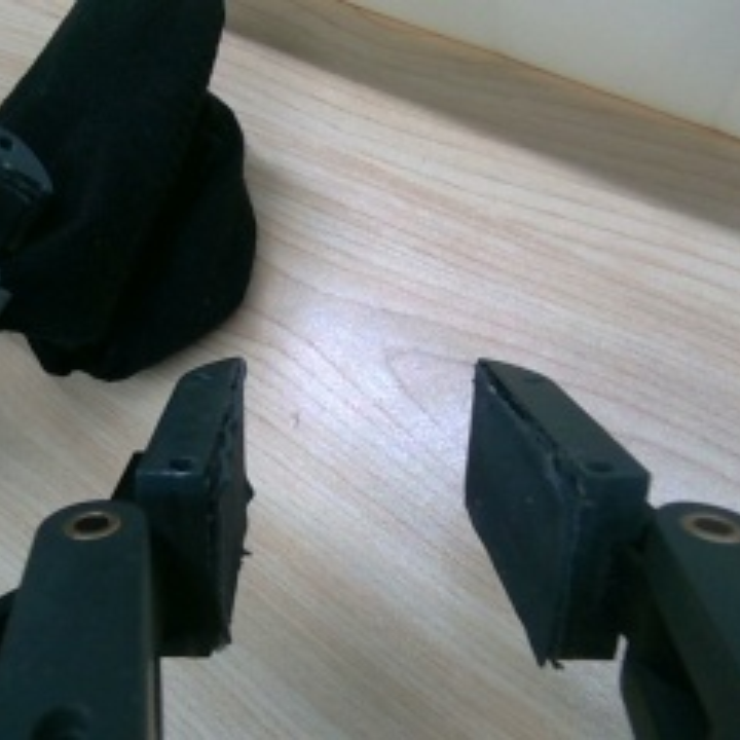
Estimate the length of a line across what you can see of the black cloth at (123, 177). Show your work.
Real size ≈ 6.8 cm
Edge pixels: (11, 97), (249, 268)
Apparent size = sqrt((249 - 11)^2 + (268 - 97)^2) = 293 px
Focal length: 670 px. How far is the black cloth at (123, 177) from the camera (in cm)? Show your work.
Depth = focal length * real size / apparent size = 670 * 6.8 / 293 = 15.5 cm
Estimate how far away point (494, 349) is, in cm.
15.4
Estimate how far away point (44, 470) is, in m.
0.171
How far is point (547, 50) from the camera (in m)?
0.165
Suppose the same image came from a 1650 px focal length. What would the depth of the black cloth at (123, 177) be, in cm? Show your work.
Depth = focal length * real size / apparent size = 1650 * 6.8 / 293 = 38.3 cm
